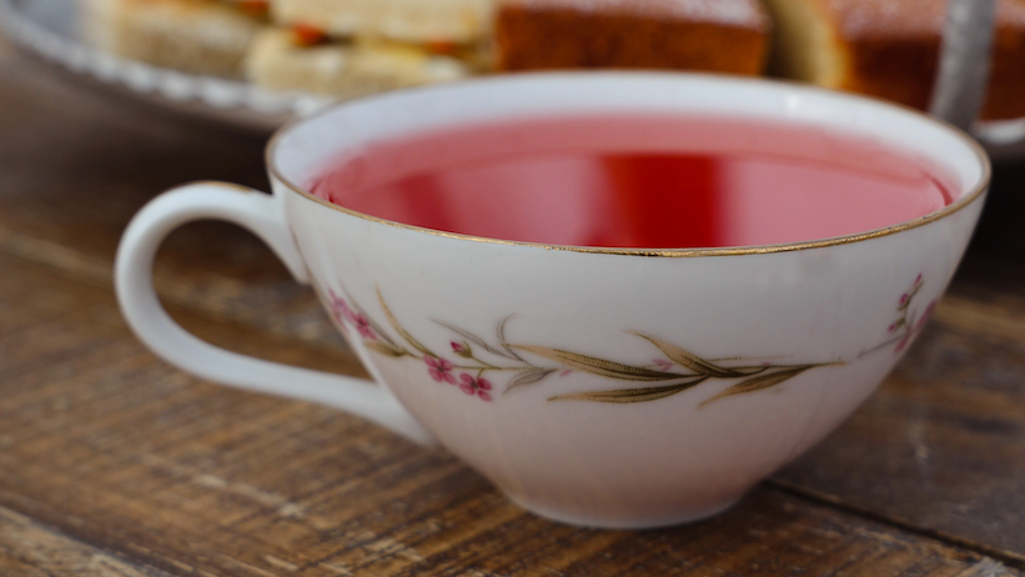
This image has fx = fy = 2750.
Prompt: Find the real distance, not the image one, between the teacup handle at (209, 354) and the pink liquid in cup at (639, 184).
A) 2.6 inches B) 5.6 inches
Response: A)

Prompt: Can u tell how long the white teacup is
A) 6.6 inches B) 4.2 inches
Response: B)

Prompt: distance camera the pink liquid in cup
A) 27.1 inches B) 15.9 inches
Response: B)

